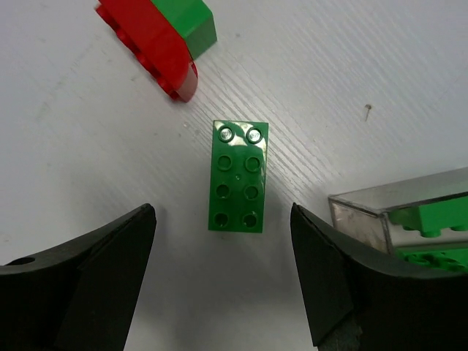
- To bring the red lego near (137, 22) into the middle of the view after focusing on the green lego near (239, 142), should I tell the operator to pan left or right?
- left
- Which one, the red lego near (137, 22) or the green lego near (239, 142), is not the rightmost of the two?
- the red lego
